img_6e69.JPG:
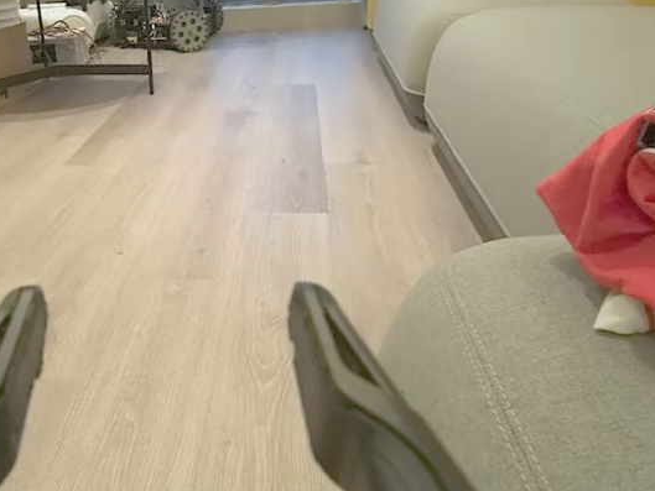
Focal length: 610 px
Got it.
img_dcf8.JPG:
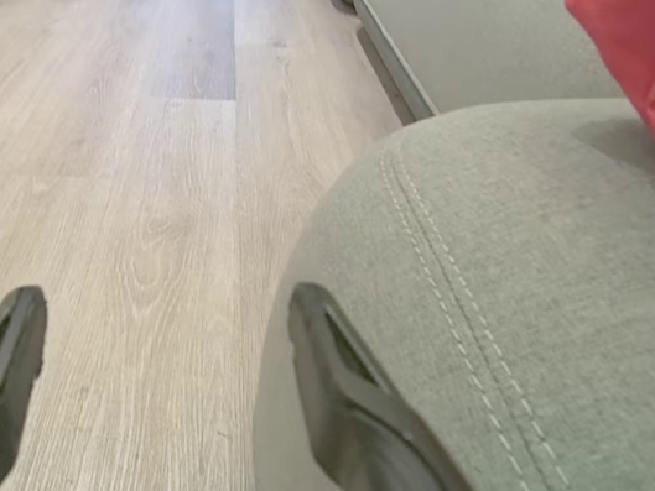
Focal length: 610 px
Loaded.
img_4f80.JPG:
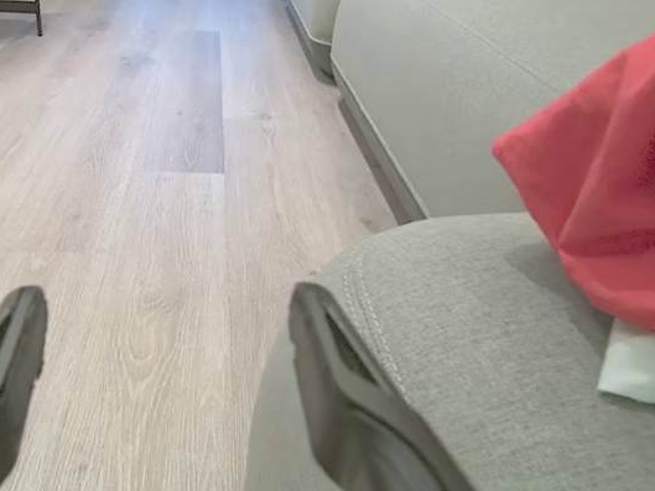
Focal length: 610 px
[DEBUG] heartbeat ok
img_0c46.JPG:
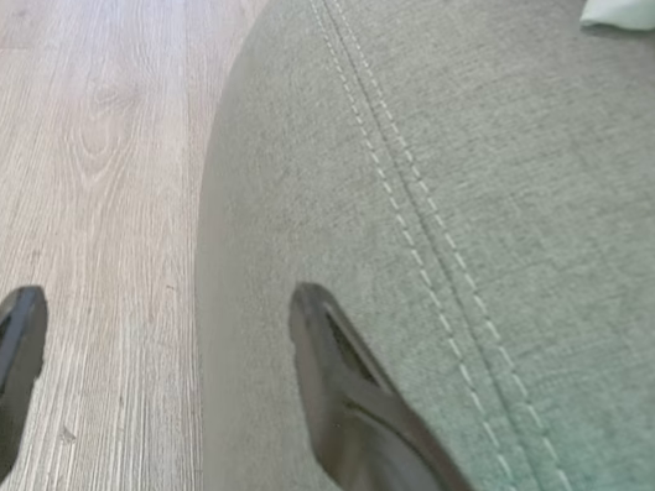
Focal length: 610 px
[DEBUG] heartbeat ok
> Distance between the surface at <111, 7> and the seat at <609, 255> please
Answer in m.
0.94
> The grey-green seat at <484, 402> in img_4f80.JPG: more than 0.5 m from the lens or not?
no
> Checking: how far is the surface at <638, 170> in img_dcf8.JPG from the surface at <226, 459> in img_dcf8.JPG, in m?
0.40
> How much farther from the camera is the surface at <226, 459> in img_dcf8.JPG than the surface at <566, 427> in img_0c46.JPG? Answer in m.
0.40
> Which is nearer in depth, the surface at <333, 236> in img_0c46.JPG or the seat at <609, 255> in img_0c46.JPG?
seat at <609, 255> in img_0c46.JPG
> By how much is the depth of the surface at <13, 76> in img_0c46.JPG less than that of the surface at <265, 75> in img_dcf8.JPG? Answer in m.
0.50
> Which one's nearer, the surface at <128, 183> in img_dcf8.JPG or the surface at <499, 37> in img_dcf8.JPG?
surface at <499, 37> in img_dcf8.JPG
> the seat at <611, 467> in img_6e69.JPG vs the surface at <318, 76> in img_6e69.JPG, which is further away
surface at <318, 76> in img_6e69.JPG
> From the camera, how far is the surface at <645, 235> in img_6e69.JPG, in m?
0.43
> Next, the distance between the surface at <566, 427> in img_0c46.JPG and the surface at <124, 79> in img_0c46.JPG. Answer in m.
0.77
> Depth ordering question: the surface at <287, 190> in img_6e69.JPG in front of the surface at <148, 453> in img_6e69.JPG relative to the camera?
no
